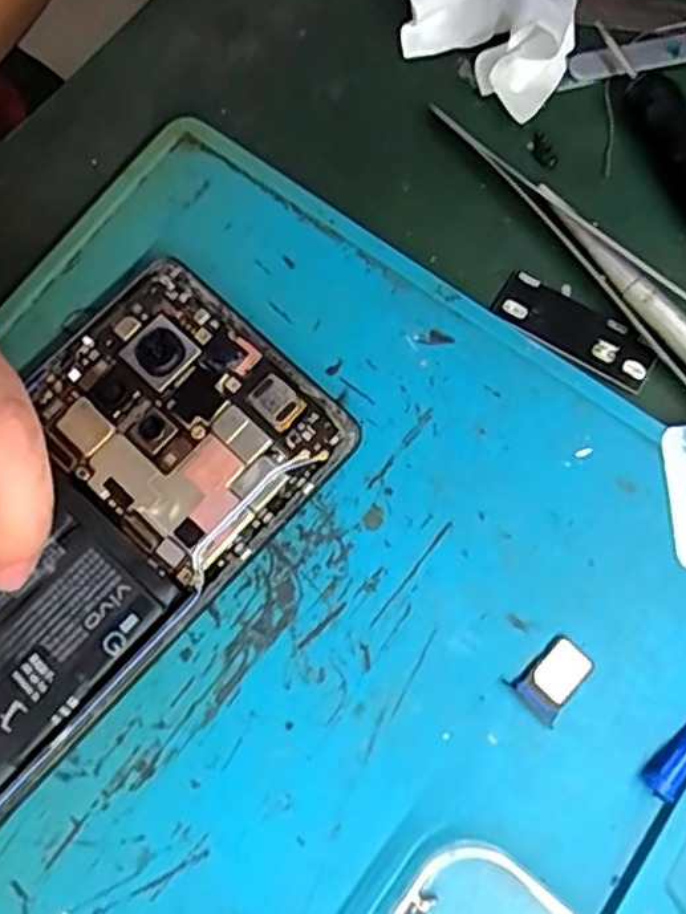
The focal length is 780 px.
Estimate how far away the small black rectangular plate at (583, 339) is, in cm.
21.1
